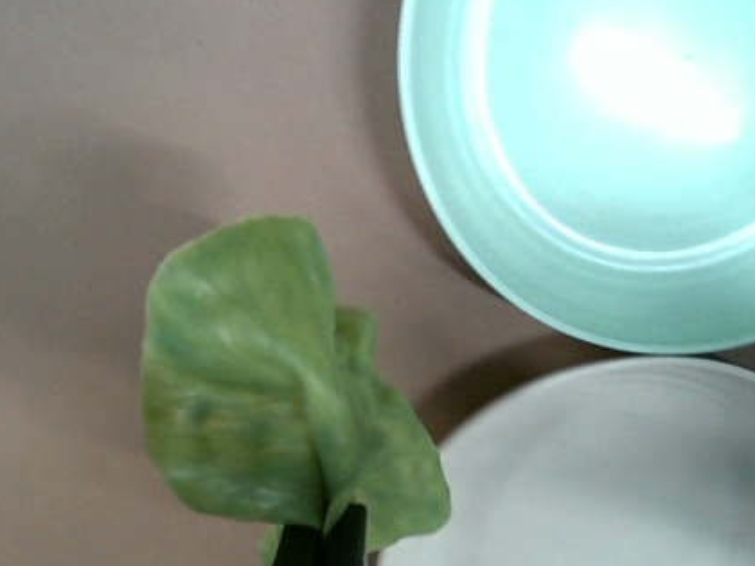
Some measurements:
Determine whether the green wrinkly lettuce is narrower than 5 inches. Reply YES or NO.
YES
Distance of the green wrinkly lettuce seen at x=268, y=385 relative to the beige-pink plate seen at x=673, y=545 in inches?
About 9.0 inches
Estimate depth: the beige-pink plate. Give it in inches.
About 11.7 inches
